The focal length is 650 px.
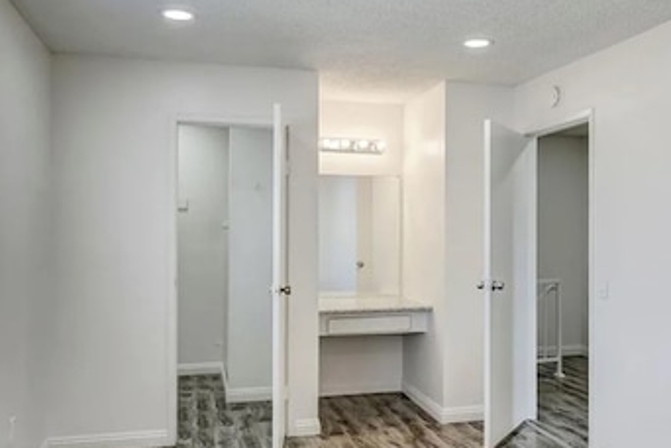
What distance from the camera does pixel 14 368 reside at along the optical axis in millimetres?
3220

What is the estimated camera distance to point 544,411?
15.9 ft

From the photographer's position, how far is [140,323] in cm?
405

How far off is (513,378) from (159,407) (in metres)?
2.36

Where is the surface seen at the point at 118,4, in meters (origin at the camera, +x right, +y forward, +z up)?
(-1.03, 3.15, 1.04)

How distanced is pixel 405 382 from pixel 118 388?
2370 mm

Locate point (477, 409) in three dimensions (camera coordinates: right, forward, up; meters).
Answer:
(1.03, 4.61, -1.35)

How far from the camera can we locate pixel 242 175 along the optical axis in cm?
526

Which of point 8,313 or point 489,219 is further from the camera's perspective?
point 489,219

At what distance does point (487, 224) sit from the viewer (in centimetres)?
406

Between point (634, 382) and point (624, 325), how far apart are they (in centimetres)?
31

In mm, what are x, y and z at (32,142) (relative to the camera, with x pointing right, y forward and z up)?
(-1620, 3549, 432)

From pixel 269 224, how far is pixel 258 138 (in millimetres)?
698

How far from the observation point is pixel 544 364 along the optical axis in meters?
6.51

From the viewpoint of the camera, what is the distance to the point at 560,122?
418cm

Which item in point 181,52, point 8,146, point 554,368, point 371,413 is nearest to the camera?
point 8,146

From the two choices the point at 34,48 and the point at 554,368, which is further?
the point at 554,368

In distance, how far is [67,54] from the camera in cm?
402

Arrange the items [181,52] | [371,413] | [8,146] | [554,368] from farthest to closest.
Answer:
[554,368]
[371,413]
[181,52]
[8,146]

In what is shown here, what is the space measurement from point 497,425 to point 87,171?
301 cm

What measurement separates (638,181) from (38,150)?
330cm

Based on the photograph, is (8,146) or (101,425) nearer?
(8,146)

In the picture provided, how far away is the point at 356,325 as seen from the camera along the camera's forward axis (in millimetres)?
4828
